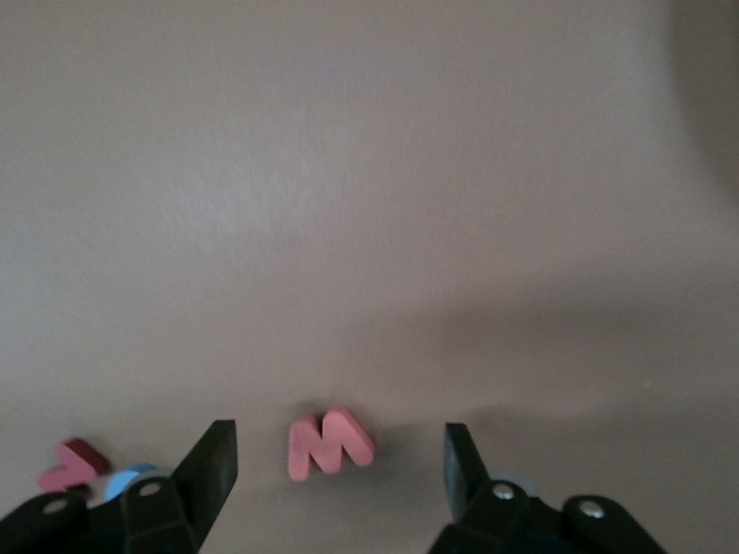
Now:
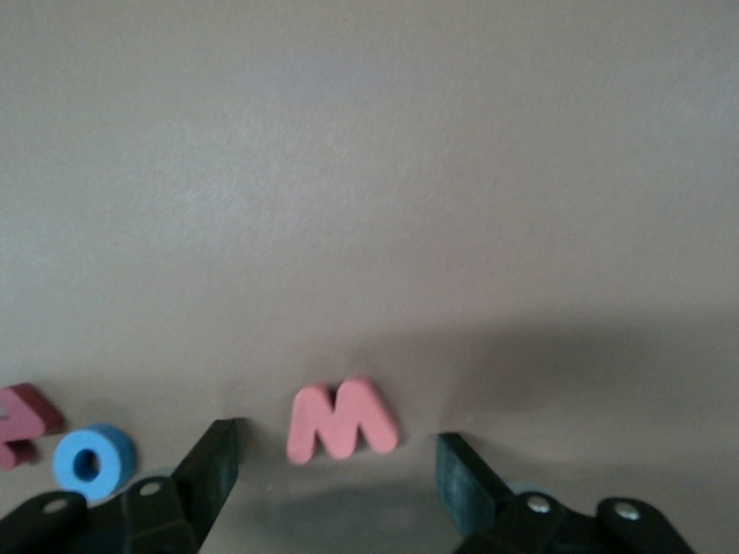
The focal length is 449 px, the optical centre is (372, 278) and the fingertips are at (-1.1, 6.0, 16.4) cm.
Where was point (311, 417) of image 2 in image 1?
[304, 443]
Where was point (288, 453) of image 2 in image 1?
[289, 472]
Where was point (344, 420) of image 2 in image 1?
[330, 443]
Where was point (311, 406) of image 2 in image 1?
[303, 435]
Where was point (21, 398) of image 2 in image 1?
[73, 450]
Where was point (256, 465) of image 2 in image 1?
[267, 483]
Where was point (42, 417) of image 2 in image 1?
[92, 464]
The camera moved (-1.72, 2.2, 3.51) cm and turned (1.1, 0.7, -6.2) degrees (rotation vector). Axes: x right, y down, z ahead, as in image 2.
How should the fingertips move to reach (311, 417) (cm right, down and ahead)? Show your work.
In image 1: (304, 443)
Lens distortion: small
Without the rotation = (304, 443) rotated by (-1.1, -0.7, 6.2) degrees = (280, 444)
Shift in x = 280 − 311 = -31 px
Pixels from centre = 280 − 372 = -92 px
Depth = (focal length × move right − pixels from centre × move ahead) ÷ shift = (449 × (-1.72) − (-92) × 3.51) ÷ (-31) = (-772.28 − (-322.92)) ÷ (-31) = -449.36 ÷ (-31) = 14.5 cm
Right of the camera = (x − centre x) × depth ÷ focal length = (311 − 372) × 14.5 ÷ 449 = -2.0 cm
Down from the camera = (y − centre y) × depth ÷ focal length = (417 − 278) × 14.5 ÷ 449 = 4.5 cm
From the fingertips = (right, down, depth) − fingertips = (-2.0, 4.5, 14.5) − (-1.1, 6.0, 16.4) = (-0.9, -1.5, -1.9) cm
Between the fingers? maybe
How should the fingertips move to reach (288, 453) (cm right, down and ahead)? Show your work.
In image 1: (289, 472)
Lens distortion: small
Without the rotation = (289, 472) rotated by (-1.1, -0.7, 6.2) degrees = (261, 472)
Shift in x = 261 − 288 = -27 px
Pixels from centre = 261 − 372 = -111 px
Depth = (focal length × move right − pixels from centre × move ahead) ÷ shift = (449 × (-1.72) − (-111) × 3.51) ÷ (-27) = (-772.28 − (-389.61)) ÷ (-27) = -382.67 ÷ (-27) = 14.2 cm
Right of the camera = (x − centre x) × depth ÷ focal length = (288 − 372) × 14.2 ÷ 449 = -2.7 cm
Down from the camera = (y − centre y) × depth ÷ focal length = (453 − 278) × 14.2 ÷ 449 = 5.5 cm
From the fingertips = (right, down, depth) − fingertips = (-2.7, 5.5, 14.2) − (-1.1, 6.0, 16.4) = (-1.6, -0.5, -2.2) cm
Between the fingers? yes
